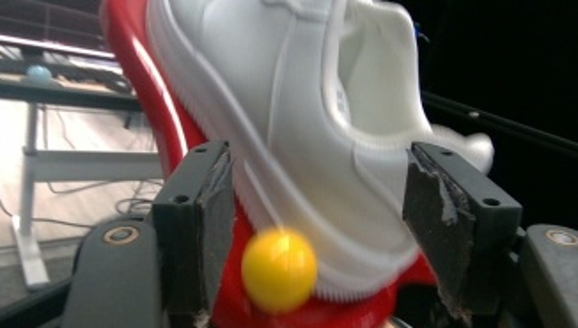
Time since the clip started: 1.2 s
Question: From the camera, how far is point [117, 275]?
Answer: 0.064 m

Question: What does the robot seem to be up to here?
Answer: Handling a white shoe

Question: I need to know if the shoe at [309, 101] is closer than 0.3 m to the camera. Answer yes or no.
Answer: yes

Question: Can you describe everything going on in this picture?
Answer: A white shoe is seen up close between two dark gripper jaws, with a glossy red object behind and beneath it and a round yellow ball-like thing in front. To the left there is a table with pale metal legs and some cables on the floor, while the right side of the background is mostly black. The picture is somewhat blurry.

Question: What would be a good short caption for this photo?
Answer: White shoe between robot gripper jaws

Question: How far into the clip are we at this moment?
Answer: We are 1.2 seconds into the clip.

